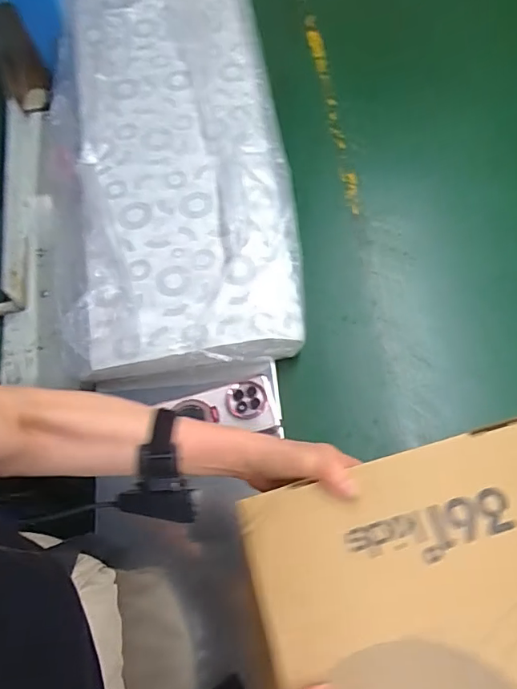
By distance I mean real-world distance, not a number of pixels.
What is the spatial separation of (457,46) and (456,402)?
2.324 feet

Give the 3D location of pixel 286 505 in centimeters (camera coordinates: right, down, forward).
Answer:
(2.4, 13.5, 39.3)

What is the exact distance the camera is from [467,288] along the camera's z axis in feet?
2.246

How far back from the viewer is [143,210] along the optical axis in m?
0.762

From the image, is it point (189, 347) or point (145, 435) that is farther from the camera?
point (189, 347)

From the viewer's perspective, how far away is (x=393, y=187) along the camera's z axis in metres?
0.816

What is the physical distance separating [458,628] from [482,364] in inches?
15.05

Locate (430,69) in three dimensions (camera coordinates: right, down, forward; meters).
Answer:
(0.317, -0.488, 0.957)

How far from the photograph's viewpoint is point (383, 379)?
66.2 centimetres

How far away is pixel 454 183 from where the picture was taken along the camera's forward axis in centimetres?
80.9

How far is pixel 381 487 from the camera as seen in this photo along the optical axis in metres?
0.393

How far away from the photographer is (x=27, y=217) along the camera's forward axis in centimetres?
96.1

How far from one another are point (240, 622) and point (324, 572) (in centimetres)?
58.2

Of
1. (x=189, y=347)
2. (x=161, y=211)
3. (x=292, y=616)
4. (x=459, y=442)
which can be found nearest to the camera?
(x=292, y=616)

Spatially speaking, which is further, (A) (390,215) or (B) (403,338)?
(A) (390,215)

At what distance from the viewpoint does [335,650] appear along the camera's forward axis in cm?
34.0

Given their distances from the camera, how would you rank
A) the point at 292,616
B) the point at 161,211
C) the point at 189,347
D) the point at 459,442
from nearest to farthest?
the point at 292,616
the point at 459,442
the point at 189,347
the point at 161,211

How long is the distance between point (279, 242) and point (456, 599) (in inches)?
20.04

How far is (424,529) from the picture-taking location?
1.239ft

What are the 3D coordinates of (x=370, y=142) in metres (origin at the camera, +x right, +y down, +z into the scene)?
(0.190, -0.326, 0.866)

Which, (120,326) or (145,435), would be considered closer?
(145,435)

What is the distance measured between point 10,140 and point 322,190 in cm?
64.0

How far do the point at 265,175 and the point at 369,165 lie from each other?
19.4cm
